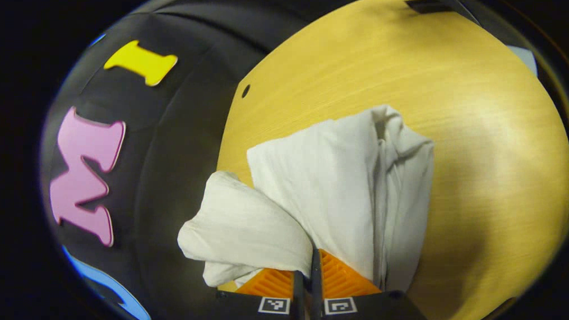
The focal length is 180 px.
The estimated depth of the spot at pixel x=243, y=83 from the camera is 57.7 centimeters.
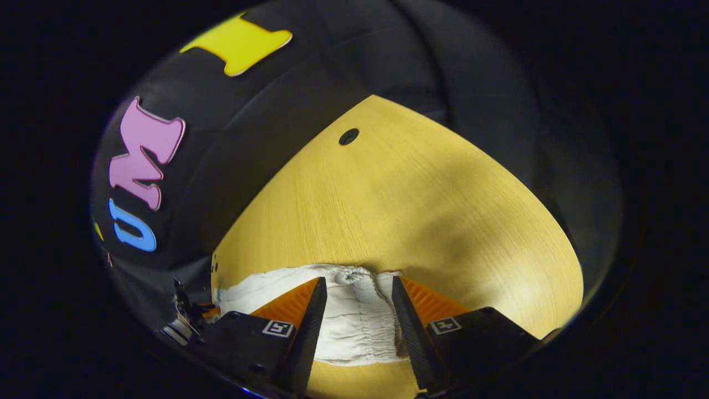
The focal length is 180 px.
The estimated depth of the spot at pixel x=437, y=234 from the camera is 17.9 centimeters.
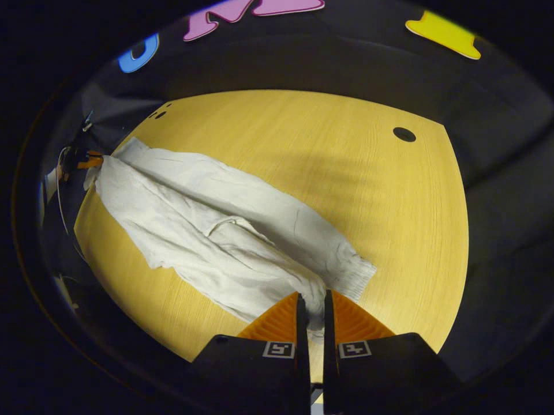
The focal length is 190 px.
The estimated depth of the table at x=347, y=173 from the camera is 27.8 centimeters.
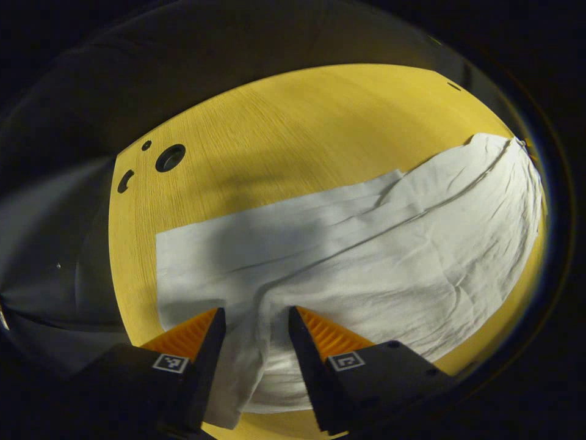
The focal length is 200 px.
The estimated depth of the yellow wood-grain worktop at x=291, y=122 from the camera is 20.6 centimeters.
